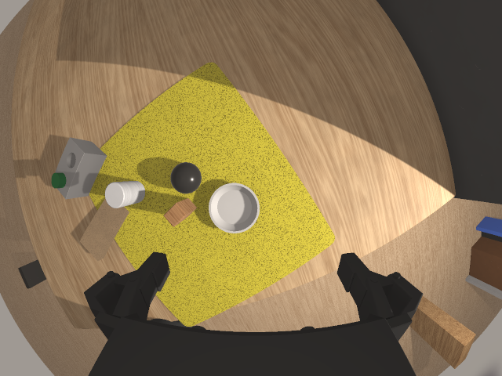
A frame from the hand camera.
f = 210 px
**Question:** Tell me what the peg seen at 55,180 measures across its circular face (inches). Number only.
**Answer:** 0.9

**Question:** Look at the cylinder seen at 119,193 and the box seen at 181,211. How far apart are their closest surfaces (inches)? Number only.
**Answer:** 2.3

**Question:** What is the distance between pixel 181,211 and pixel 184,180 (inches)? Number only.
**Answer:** 1.6

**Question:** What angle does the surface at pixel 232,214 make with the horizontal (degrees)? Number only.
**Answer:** 0

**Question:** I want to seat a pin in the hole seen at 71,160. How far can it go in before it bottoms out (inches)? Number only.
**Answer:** 0.4

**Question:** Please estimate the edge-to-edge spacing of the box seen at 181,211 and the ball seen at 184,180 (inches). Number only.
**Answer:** 0.3

